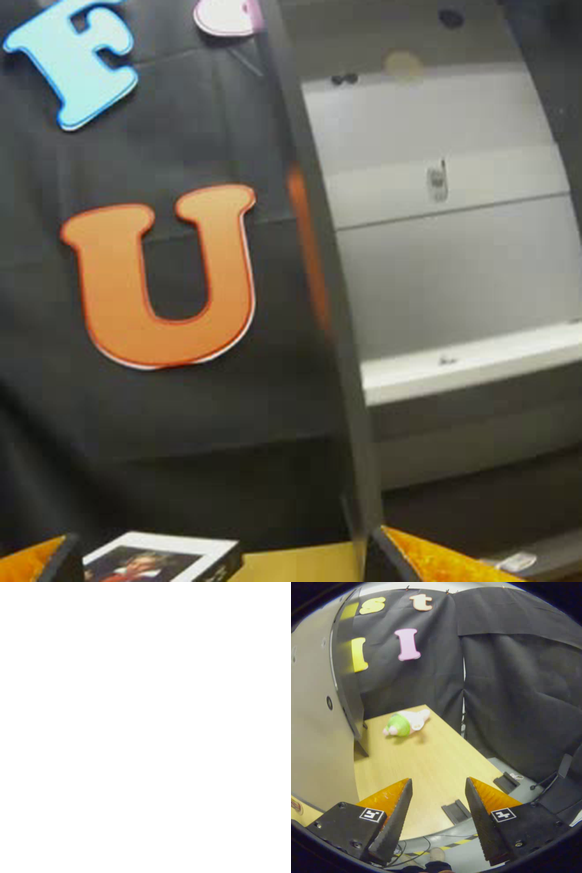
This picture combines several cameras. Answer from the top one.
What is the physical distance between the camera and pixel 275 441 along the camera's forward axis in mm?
778

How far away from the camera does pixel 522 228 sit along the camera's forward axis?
63.5 cm

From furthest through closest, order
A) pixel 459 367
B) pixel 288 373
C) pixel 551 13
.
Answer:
pixel 288 373
pixel 551 13
pixel 459 367

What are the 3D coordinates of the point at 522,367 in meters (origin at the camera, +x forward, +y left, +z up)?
(0.371, -0.164, -0.060)

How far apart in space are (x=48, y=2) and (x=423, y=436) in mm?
1072

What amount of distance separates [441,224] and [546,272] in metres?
0.145

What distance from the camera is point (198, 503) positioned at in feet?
2.523

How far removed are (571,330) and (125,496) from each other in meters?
0.662

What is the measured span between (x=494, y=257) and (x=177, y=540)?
20.32 inches

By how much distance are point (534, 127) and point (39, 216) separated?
748mm

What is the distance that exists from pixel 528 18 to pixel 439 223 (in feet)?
1.113

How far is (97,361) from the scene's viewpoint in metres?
0.796

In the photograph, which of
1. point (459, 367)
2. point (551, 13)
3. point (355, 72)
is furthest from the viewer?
point (355, 72)

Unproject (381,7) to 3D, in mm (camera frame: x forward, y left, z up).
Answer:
(674, -133, 435)

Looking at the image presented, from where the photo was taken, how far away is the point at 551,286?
628 millimetres

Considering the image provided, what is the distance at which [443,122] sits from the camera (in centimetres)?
65.2

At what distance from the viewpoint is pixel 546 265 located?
631mm

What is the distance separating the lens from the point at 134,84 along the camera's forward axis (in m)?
0.870

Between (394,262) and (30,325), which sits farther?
(30,325)

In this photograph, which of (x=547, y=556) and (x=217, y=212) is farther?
(x=217, y=212)

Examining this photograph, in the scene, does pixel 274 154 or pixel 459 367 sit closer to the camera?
pixel 459 367

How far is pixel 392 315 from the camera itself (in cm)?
62.6

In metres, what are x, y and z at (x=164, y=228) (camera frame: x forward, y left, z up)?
(0.828, 0.189, 0.108)
